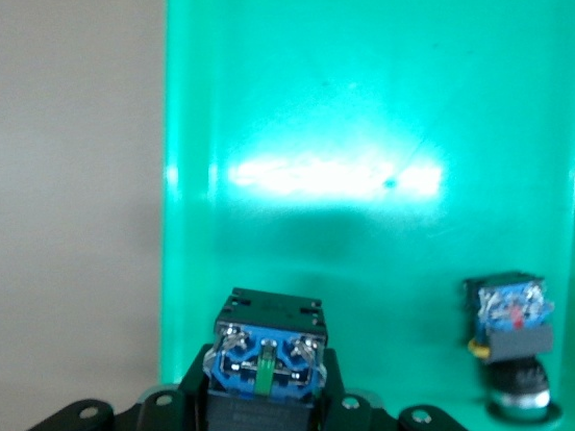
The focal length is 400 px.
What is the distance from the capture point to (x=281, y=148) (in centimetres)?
23.9

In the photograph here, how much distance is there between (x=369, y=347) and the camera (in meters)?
0.236

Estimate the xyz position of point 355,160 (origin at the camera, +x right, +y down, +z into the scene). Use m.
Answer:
(0.040, -0.032, 0.235)

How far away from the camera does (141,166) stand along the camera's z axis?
0.819ft

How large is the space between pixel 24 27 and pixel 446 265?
0.967 feet

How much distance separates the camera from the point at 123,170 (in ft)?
0.823

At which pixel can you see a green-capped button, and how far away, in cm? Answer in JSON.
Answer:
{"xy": [266, 363], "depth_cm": 13.0}

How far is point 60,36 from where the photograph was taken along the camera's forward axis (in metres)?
0.252

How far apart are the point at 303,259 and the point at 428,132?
4.07 inches

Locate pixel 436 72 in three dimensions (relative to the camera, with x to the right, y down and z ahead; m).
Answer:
(0.086, -0.082, 0.229)

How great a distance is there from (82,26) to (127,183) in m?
0.100

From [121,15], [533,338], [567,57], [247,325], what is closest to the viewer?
[247,325]

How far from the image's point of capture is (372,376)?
237 millimetres

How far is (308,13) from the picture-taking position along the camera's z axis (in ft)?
0.769

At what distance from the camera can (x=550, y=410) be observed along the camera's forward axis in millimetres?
208

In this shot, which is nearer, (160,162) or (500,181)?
(500,181)

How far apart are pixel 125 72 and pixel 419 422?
243mm

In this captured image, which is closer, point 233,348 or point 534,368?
point 233,348
